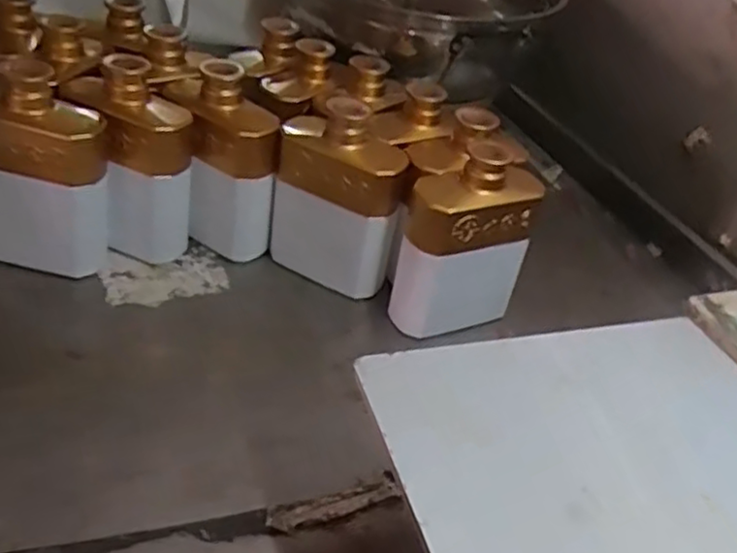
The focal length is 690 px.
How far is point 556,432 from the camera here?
0.503 m

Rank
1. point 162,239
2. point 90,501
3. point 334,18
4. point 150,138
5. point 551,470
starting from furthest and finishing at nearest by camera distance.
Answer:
point 334,18
point 162,239
point 150,138
point 551,470
point 90,501

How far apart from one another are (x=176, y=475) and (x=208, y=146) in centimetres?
27.3

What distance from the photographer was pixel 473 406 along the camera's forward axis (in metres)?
0.484

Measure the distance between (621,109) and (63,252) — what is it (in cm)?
70.0

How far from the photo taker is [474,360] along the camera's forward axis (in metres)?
0.432

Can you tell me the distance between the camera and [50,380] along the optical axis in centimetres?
51.5

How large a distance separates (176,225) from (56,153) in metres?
0.122

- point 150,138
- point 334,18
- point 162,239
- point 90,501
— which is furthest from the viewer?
point 334,18

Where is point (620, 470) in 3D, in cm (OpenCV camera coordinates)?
(18.9, 14.6, 52.1)

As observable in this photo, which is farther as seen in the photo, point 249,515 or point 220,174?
point 220,174

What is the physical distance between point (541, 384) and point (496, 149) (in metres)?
0.181

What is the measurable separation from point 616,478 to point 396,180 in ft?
0.936

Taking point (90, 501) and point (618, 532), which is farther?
point (618, 532)

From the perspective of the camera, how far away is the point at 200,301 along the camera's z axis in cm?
61.2

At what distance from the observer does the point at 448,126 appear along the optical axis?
0.596 m

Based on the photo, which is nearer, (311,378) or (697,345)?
(697,345)

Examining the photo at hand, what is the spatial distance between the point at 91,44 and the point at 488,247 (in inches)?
17.55

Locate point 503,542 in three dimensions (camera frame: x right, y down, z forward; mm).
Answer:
(107, 211, 549)

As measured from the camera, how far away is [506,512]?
543 millimetres

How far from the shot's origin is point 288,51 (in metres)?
0.686

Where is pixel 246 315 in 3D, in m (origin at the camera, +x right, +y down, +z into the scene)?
(-0.107, 0.034, 0.608)

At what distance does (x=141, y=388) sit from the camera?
53.0 cm
